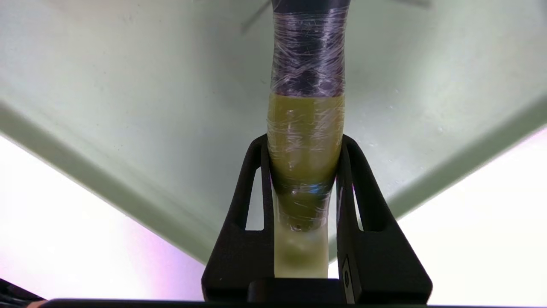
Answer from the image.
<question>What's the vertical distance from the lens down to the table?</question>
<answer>0.140 m</answer>
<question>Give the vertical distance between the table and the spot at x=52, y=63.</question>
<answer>0.000 m</answer>
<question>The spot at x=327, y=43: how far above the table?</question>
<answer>0.052 m</answer>
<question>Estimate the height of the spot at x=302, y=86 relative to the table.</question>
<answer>0.052 m</answer>
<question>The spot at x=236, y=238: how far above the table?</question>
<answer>0.084 m</answer>
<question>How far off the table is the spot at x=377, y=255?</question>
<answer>0.090 m</answer>
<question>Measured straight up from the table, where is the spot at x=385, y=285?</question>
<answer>0.098 m</answer>
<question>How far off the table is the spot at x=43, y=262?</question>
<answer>0.000 m</answer>
